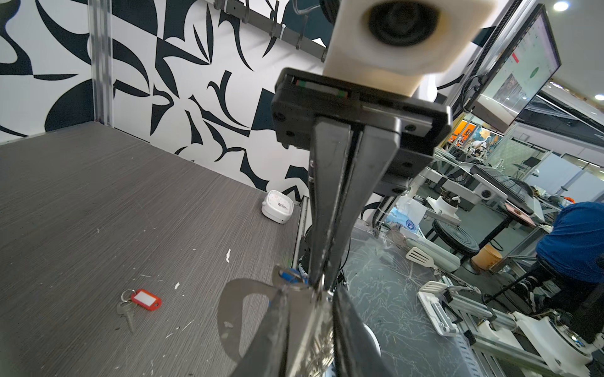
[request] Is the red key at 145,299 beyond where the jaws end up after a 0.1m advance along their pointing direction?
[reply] Yep
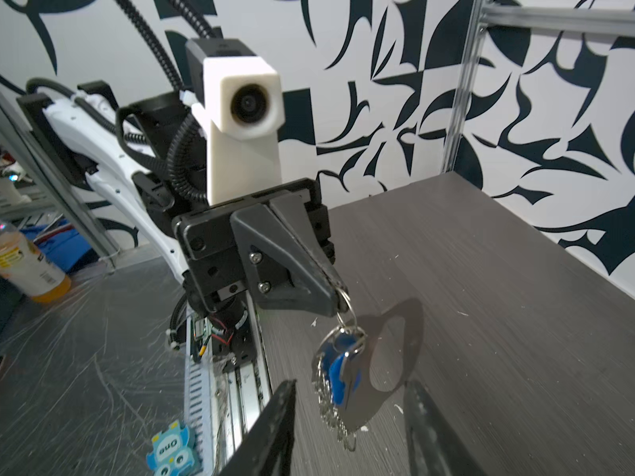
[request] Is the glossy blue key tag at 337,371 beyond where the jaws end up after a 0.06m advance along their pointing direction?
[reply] Nope
